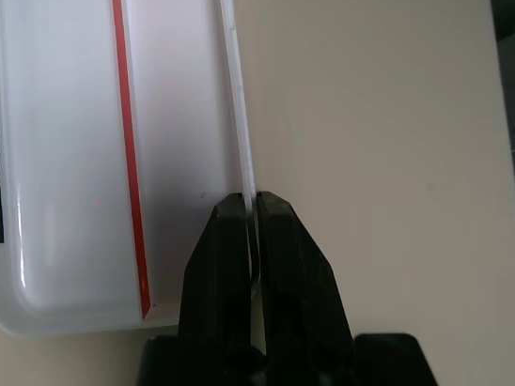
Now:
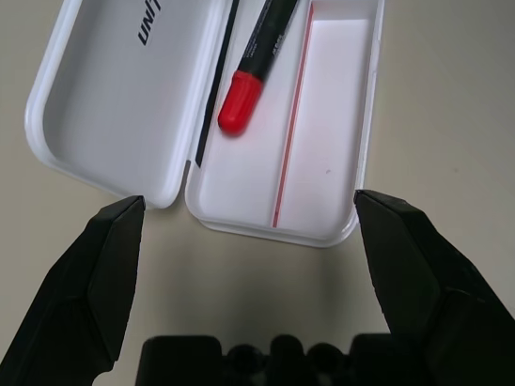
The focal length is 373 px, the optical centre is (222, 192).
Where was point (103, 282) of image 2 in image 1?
on the gripper
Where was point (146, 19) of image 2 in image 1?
out of view
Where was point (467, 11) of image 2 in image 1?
out of view
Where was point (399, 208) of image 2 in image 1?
on the gripper
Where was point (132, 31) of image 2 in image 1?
out of view
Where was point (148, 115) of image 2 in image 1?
out of view
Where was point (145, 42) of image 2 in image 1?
out of view
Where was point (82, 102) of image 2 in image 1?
out of view
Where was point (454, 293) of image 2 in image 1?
on the gripper
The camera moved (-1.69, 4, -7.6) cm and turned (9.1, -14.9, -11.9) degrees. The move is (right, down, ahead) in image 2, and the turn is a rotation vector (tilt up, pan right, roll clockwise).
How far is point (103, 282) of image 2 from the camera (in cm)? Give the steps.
Match in image 1: it moves with the camera, so can't triangulate
Estimated depth ≈ 8.8 cm
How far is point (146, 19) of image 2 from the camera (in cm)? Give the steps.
Match in image 1: out of view, so can't triangulate
Estimated depth ≈ 17.3 cm
